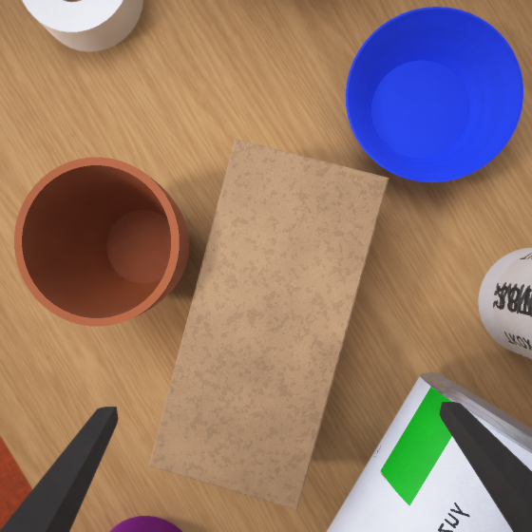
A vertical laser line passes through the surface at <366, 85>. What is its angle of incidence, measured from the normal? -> 47 deg
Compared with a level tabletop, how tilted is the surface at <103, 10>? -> 0 deg
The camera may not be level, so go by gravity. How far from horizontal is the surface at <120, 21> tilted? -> 90 deg
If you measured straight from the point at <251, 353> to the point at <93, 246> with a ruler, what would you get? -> 11.3 cm
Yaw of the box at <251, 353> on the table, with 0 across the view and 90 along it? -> 75 deg
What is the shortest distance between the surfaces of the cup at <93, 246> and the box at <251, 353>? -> 0.8 cm
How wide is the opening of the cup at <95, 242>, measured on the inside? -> 6.8 cm
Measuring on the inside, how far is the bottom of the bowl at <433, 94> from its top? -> 1.8 cm
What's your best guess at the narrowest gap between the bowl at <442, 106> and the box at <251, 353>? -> 0.9 cm
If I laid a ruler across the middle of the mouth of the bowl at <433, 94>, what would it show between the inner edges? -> 8.8 cm
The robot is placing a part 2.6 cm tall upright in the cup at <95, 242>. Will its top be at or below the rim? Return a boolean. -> true
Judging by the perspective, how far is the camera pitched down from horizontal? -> 87 deg
